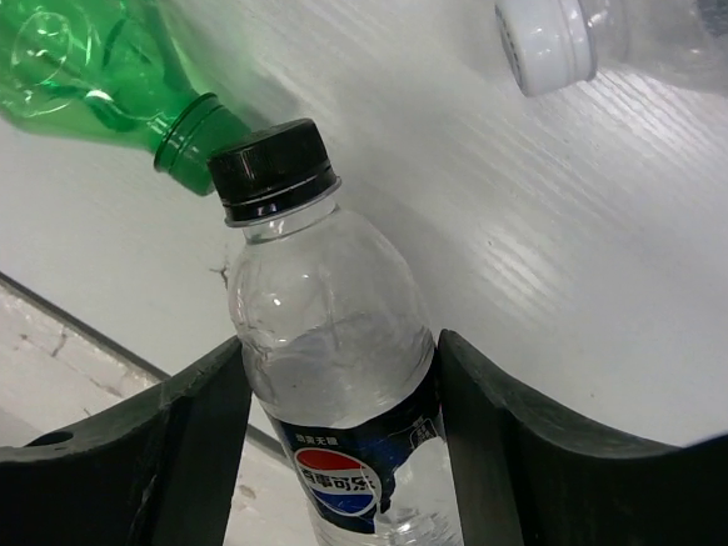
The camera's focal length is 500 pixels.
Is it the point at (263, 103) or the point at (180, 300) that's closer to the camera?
the point at (263, 103)
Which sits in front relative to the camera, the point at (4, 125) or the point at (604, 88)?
the point at (604, 88)
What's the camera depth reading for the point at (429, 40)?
~169 mm
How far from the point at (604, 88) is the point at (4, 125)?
~238 mm
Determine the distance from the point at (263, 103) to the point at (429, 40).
~65 mm
